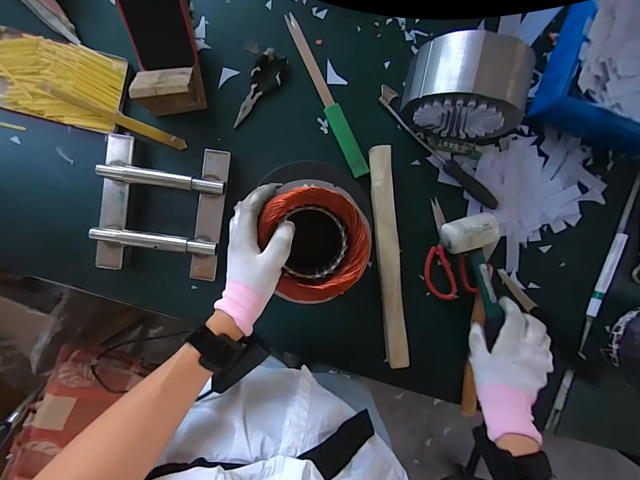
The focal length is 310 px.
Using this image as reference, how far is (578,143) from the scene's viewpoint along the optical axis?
1.613 ft

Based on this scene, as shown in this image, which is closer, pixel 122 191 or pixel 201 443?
pixel 201 443

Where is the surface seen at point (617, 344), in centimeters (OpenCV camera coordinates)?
(47.5, 16.6, 49.3)

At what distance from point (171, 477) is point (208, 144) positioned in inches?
16.50

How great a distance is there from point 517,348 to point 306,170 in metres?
0.38

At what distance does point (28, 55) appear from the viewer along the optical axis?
454mm

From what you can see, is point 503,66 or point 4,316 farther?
point 4,316

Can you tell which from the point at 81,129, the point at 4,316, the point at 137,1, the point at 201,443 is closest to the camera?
the point at 201,443

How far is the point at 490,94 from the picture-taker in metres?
0.34

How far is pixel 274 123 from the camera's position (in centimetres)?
48.1

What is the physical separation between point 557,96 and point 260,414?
56.4 cm

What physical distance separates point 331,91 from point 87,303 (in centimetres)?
83.0

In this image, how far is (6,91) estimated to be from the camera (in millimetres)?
456

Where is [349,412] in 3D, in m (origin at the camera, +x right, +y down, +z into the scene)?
(0.038, 0.218, 0.390)

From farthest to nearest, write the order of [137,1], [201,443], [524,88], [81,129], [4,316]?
[4,316], [81,129], [137,1], [524,88], [201,443]

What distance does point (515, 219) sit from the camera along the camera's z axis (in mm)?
490

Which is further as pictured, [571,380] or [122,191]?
[571,380]

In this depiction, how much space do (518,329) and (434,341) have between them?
224 millimetres

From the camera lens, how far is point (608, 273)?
49.9 cm

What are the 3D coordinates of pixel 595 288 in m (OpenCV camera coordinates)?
(0.448, 0.079, 0.503)

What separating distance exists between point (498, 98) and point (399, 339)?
344 millimetres

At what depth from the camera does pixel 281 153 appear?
0.49 m

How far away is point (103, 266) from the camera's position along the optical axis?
1.504ft
